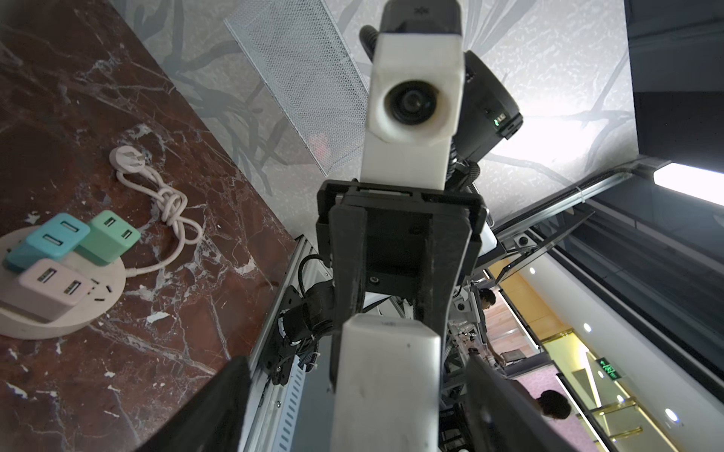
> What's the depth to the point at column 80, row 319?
247 mm
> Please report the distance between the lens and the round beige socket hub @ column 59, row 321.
234 mm
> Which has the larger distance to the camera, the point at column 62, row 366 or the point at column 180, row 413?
The point at column 62, row 366
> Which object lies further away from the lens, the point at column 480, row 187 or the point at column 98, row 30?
The point at column 480, row 187
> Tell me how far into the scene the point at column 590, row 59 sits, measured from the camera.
602 mm
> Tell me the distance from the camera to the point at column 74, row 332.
258 mm
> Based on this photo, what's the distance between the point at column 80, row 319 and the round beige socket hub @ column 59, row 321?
15 mm
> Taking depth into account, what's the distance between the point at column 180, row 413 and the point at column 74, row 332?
316 mm
